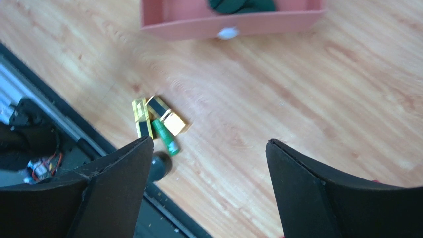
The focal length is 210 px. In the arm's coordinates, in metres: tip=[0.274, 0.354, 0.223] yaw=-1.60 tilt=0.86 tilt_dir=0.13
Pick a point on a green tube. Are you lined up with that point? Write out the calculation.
Green tube: pixel (165, 137)
Where the gripper would land if lowered vertically: (233, 124)
Gap right in the image ≈ -0.112 m
Gap up in the image ≈ -0.022 m
Image right, in the arm's axes = (cos(yaw), sin(yaw)) = (cos(-1.60), sin(-1.60)) = (-0.029, -1.000)
Image up, in the arm's axes = (-sin(yaw), cos(yaw)) = (1.000, -0.029)
Move = gap right * image right + gap up * image up = -0.112 * (-0.029, -1.000) + (-0.022) * (1.000, -0.029) = (-0.019, 0.113) m
Goal = tip + move = (0.274, 0.354) + (-0.019, 0.113) = (0.255, 0.467) m
Length of the move = sqrt((-0.019)^2 + 0.113^2) = 0.115 m
Lined up (within 0.02 m)? 0.115 >= 0.02, so no
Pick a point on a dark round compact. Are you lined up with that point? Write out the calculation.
Dark round compact: pixel (160, 166)
Where the gripper would land if lowered vertically: (233, 124)
Gap right in the image ≈ -0.118 m
Gap up in the image ≈ -0.068 m
Image right, in the arm's axes = (cos(yaw), sin(yaw)) = (cos(-1.60), sin(-1.60)) = (-0.029, -1.000)
Image up, in the arm's axes = (-sin(yaw), cos(yaw)) = (1.000, -0.029)
Move = gap right * image right + gap up * image up = -0.118 * (-0.029, -1.000) + (-0.068) * (1.000, -0.029) = (-0.065, 0.120) m
Goal = tip + move = (0.274, 0.354) + (-0.065, 0.120) = (0.209, 0.474) m
Length of the move = sqrt((-0.065)^2 + 0.120^2) = 0.136 m
Lined up (within 0.02 m)? 0.136 >= 0.02, so no
